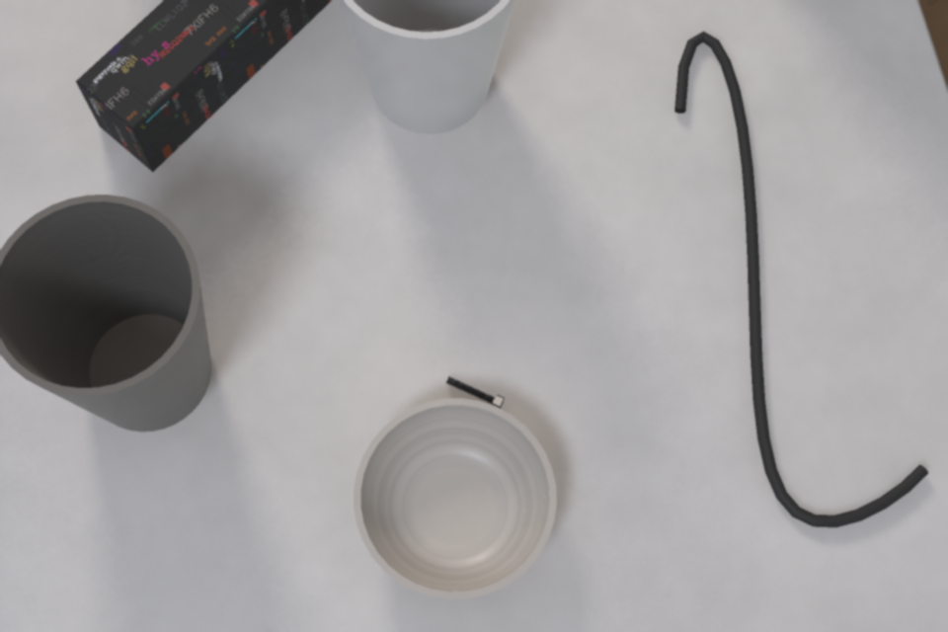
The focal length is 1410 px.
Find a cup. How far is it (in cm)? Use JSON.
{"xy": [107, 311], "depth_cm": 61.9}
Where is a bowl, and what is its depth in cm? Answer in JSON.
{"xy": [454, 499], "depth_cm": 61.0}
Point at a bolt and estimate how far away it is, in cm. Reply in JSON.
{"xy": [476, 393], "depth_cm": 62.5}
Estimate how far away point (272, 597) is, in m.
0.599
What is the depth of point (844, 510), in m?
0.616
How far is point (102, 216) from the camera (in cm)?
55.3
